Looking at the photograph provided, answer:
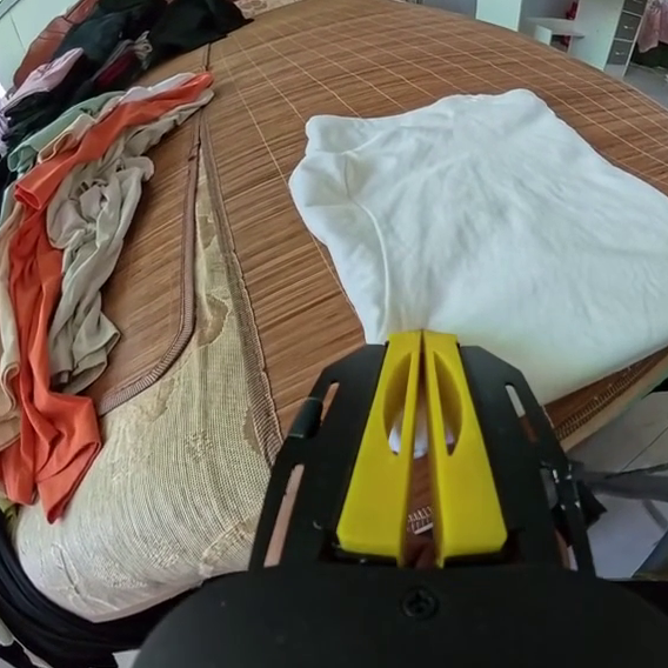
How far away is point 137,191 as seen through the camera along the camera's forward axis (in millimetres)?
462

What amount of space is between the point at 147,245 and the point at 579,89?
0.805 m

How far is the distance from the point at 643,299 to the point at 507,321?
113mm

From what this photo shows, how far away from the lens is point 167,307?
1.134ft

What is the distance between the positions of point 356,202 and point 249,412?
21.2 centimetres

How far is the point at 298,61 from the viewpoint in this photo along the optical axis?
0.694 metres

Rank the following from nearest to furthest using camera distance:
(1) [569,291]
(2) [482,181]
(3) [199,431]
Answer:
(1) [569,291]
(3) [199,431]
(2) [482,181]

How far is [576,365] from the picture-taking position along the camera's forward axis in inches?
6.28

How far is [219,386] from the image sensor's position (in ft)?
0.849

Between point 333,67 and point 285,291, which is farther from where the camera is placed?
point 333,67

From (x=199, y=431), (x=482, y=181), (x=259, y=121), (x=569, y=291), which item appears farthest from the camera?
(x=259, y=121)

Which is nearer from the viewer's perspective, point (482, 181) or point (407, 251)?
point (407, 251)

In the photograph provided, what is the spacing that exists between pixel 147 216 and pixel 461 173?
44.7 centimetres

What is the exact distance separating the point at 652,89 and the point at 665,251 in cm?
386.6

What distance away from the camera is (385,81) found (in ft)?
1.743

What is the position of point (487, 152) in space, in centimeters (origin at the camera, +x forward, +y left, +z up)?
(32.6, -16.8, 21.7)

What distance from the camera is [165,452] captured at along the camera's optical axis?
227 mm

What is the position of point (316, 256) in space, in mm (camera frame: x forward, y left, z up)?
(327, 18, 75)

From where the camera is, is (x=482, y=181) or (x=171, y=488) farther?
(x=482, y=181)

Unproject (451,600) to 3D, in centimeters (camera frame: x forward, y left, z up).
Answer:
(4.2, -1.7, -4.4)

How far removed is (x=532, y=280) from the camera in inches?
7.91

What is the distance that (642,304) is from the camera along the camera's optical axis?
0.536 ft

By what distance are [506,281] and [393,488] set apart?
7.50 inches
